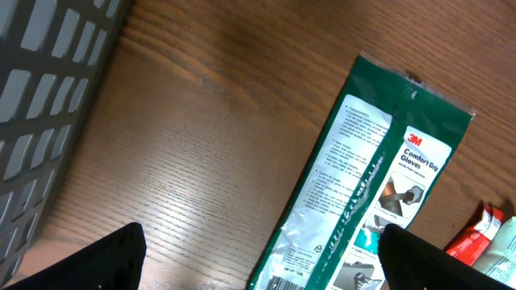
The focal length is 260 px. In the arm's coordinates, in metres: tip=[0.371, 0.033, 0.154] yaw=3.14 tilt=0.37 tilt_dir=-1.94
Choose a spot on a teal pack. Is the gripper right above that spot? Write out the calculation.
Teal pack: at (393, 131)
Where the gripper would land: (236, 162)
Offset right in the image: about 0.152 m
Offset up in the image: about 0.030 m
Image right, in the arm's axes = (cos(yaw), sin(yaw)) = (cos(3.14), sin(3.14)) = (-1.000, 0.002)
Image up, in the arm's axes = (-sin(yaw), cos(yaw)) = (-0.002, -1.000)
Move = offset right * image right + offset up * image up = 0.152 * (-1.000, 0.002) + 0.030 * (-0.002, -1.000) = (-0.152, -0.030) m
New position = tip + move = (0.371, 0.033) + (-0.152, -0.030) = (0.219, 0.003) m
Length of the move = sqrt((-0.152)^2 + (-0.030)^2) = 0.155 m
Lined up (within 0.02 m)? 0.155 >= 0.02, so no
